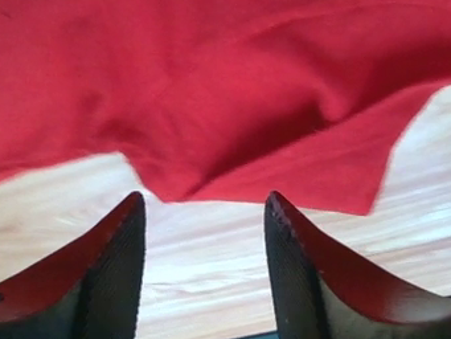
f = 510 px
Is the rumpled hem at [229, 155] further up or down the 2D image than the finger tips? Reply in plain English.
The rumpled hem at [229, 155] is further up in the 2D image.
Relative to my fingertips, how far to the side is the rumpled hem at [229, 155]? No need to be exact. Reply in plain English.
Approximately 1 cm to the right.
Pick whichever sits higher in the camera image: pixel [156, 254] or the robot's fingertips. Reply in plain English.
In the camera image, the robot's fingertips appear higher than pixel [156, 254].
